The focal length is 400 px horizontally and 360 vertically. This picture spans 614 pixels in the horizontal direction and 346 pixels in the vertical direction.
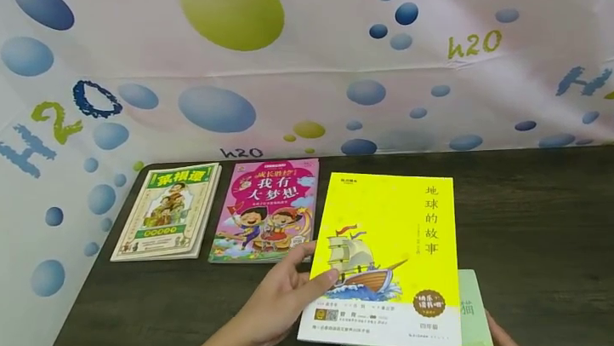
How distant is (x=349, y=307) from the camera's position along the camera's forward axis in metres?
0.438

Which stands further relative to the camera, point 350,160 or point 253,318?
point 350,160

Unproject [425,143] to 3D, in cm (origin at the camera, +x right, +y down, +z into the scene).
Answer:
(21.9, -6.0, 72.3)

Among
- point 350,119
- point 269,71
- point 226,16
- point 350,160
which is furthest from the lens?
point 350,160

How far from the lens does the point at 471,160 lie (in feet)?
2.393

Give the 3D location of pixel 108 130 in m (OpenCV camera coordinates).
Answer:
(-0.341, -0.082, 0.717)

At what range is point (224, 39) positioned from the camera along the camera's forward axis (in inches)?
20.59

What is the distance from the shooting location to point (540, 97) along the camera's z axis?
0.594 meters

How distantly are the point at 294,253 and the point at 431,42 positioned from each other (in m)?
0.342

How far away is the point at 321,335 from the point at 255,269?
8.61 inches

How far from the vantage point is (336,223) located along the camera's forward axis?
50.8 cm

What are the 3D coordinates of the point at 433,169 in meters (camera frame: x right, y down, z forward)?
(0.235, -0.007, 0.727)

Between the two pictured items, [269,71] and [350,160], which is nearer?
[269,71]

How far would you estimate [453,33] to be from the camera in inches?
19.45

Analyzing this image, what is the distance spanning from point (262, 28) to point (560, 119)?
19.95 inches

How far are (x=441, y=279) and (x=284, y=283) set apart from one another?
17.4cm

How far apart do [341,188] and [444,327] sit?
0.224 m

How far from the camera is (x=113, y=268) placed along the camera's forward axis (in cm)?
66.4

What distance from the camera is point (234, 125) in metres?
0.710

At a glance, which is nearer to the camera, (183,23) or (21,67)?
(183,23)

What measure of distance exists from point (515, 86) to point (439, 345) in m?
0.418

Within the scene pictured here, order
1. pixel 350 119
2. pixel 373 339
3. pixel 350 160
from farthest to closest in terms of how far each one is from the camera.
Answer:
pixel 350 160
pixel 350 119
pixel 373 339

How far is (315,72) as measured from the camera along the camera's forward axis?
21.90 inches
